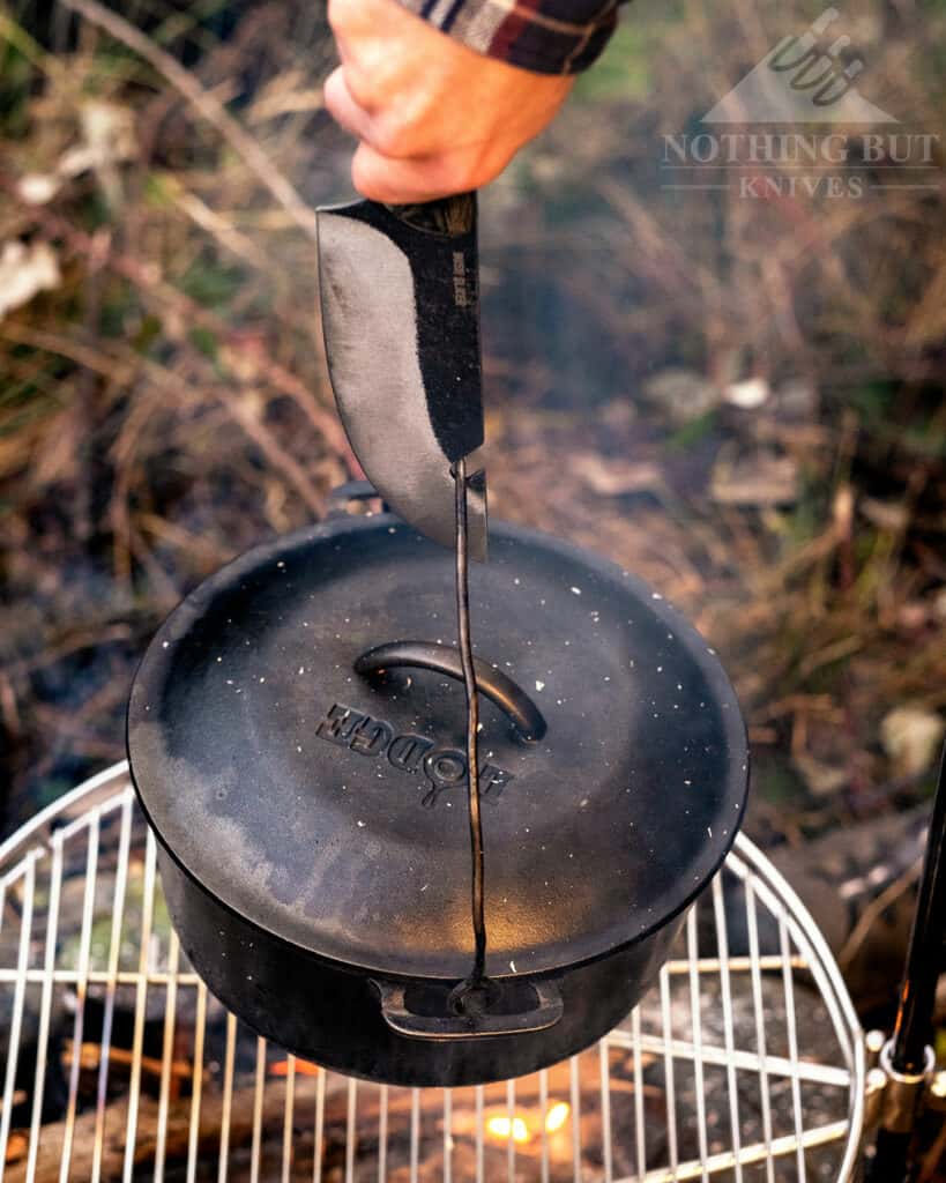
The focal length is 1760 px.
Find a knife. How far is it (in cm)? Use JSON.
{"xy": [410, 356], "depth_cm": 67.7}
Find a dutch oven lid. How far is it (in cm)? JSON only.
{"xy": [393, 743], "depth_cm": 80.5}
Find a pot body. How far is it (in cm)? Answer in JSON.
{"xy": [354, 998], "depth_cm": 77.3}
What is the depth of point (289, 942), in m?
0.746
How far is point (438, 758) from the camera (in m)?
0.801
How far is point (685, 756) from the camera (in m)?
0.820
